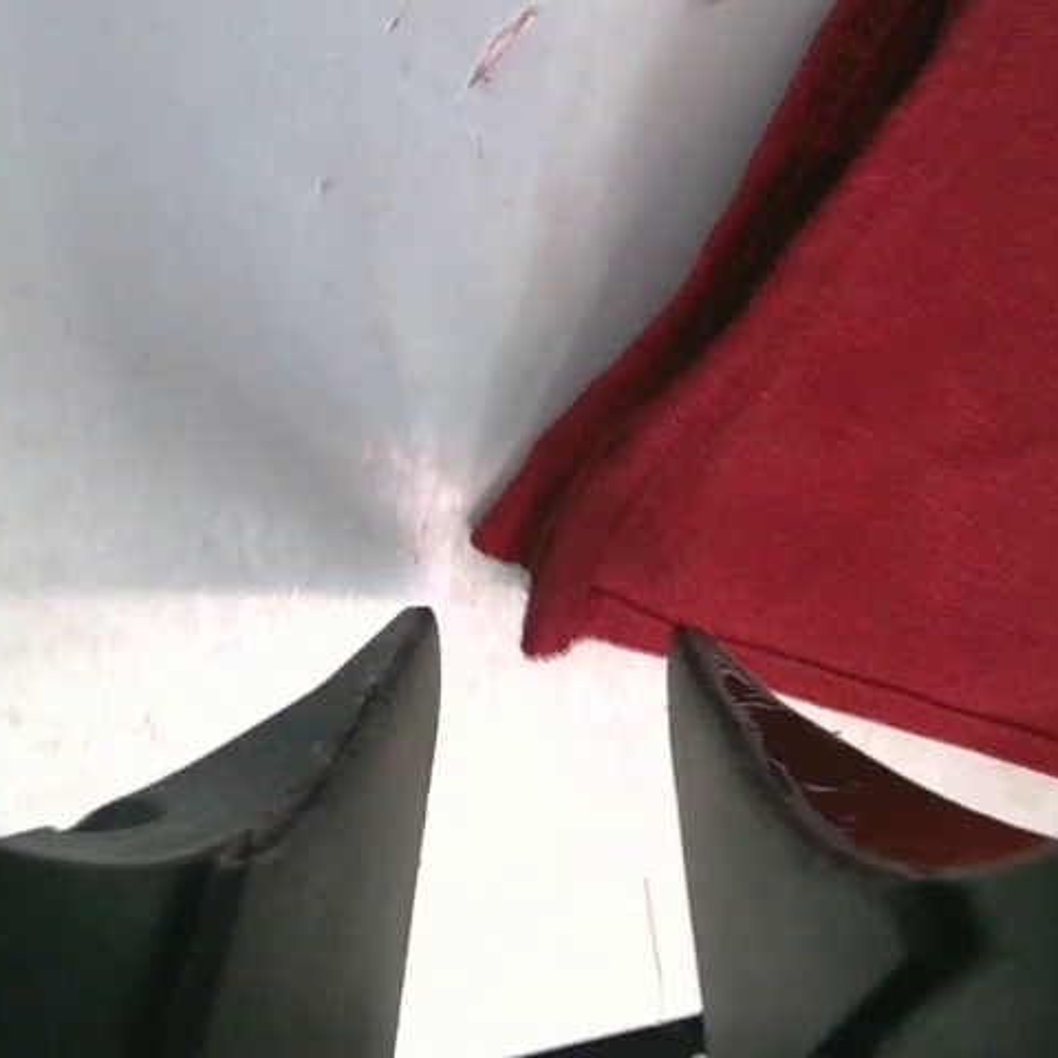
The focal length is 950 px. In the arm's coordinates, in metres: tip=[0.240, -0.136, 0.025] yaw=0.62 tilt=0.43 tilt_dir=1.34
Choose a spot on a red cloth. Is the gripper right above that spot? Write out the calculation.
Red cloth: pixel (1026, 446)
Where the gripper would land: (526, 599)
Offset right in the picture ≈ 0.100 m
Offset up in the picture ≈ 0.011 m
Picture right, in the arm's axes = (cos(yaw), sin(yaw)) = (cos(0.62), sin(0.62)) = (0.814, 0.581)
Picture up, in the arm's axes = (-sin(yaw), cos(yaw)) = (-0.581, 0.814)
Move = offset right × picture right + offset up × picture up = 0.100 × (0.814, 0.581) + 0.011 × (-0.581, 0.814) = (0.075, 0.067) m
New position = tip + move = (0.240, -0.136) + (0.075, 0.067) = (0.315, -0.069) m
Length of the move = √(0.075² + 0.067²) = 0.101 m
Lined up (within 0.02 m)? 0.101 ≥ 0.02, so no
